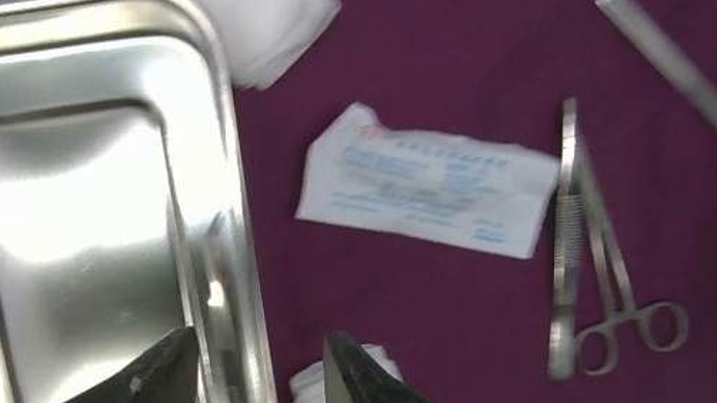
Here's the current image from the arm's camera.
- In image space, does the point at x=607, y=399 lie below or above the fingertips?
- below
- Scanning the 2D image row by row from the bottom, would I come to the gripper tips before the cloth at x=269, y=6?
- yes
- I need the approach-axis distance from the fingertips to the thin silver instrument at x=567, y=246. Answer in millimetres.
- 99 millimetres
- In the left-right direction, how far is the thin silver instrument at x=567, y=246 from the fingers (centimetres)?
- 14.4 centimetres to the right
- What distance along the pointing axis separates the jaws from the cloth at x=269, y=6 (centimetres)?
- 15.3 centimetres
